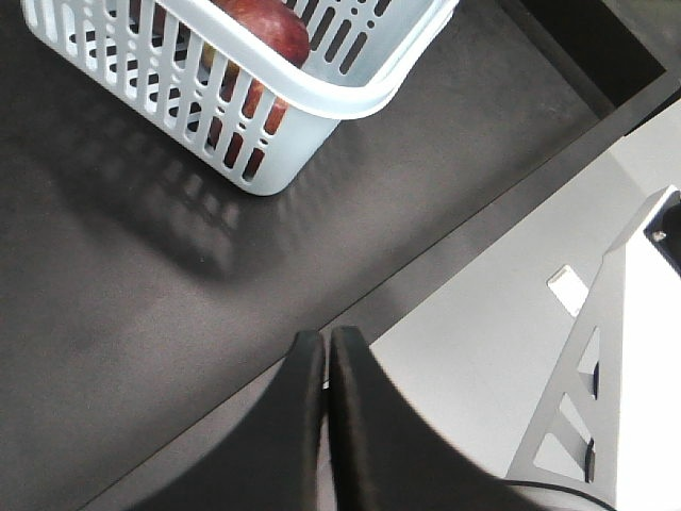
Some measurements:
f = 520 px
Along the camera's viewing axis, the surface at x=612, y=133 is 0.510m out.
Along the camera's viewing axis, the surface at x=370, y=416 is 0.081m out.
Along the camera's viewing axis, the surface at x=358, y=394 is 0.088m out.
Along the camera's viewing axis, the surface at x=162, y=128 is 0.369m out.
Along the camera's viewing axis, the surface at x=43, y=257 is 0.320m out.
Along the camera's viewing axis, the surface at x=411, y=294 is 0.335m out.
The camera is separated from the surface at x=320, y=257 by 0.397m.
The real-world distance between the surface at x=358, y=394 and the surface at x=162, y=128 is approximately 0.322m.
